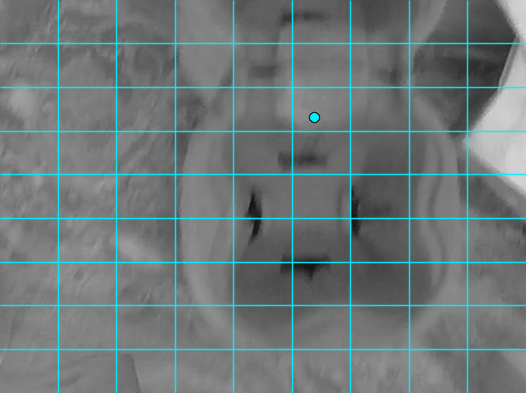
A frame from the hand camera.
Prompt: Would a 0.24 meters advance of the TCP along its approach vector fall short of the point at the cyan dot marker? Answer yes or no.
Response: no

